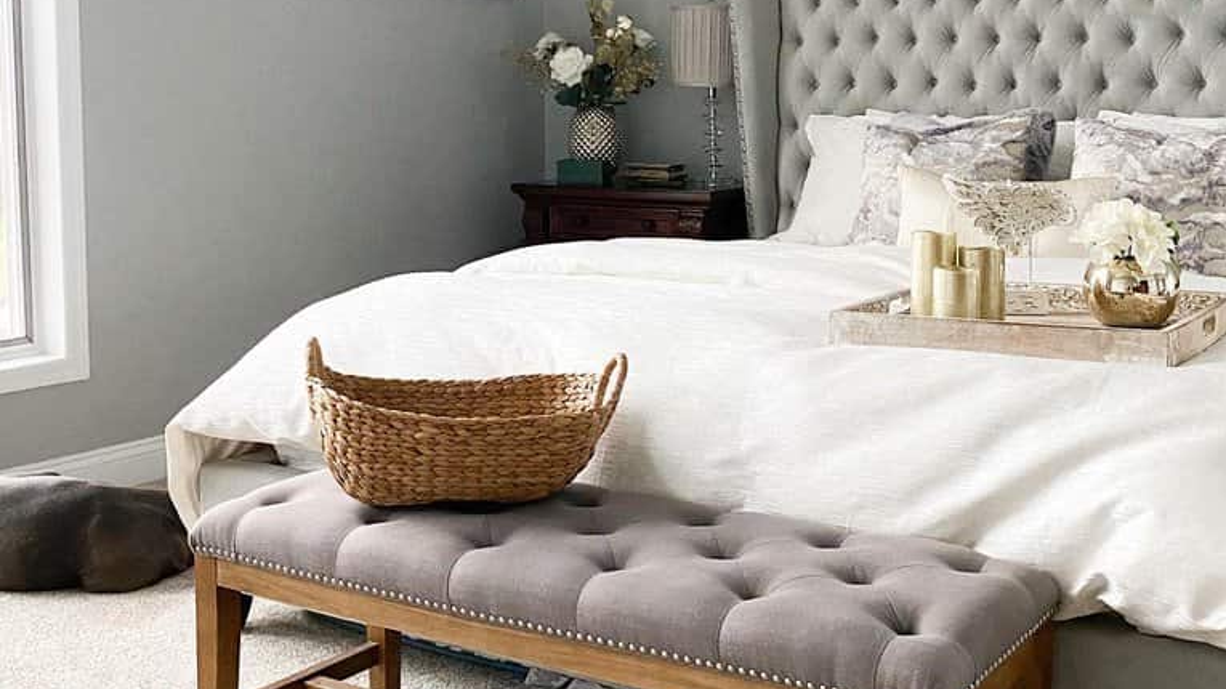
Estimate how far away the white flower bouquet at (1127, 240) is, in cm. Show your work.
Edges: (1078, 235), (1176, 235)
Actual span ≈ 16.9 cm
Apparent span = 1176 - 1078 = 98 px
Focal length ≈ 1540 px
Depth = focal length × actual span / apparent span = 1540 × 16.9 / 98 = 265.6 cm
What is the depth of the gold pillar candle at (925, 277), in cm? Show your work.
Edges: (928, 230), (919, 316)
Actual span ≈ 15.6 cm
Apparent span = √((928 - 919)² + (316 - 230)²) = 86 px
Depth = focal length × actual span / apparent span = 1540 × 15.6 / 86 = 279.3 cm
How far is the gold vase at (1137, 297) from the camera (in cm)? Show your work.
Edges: (1084, 293), (1179, 293)
Actual span ≈ 16.0 cm
Apparent span = 1179 - 1084 = 95 px
Depth = focal length × actual span / apparent span = 1540 × 16.0 / 95 = 259.4 cm
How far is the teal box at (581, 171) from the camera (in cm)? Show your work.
Edges: (555, 170), (613, 173)
Actual span ≈ 20.1 cm
Apparent span = √((613 - 555)² + (173 - 170)²) = 58 px
Depth = focal length × actual span / apparent span = 1540 × 20.1 / 58 = 533.7 cm
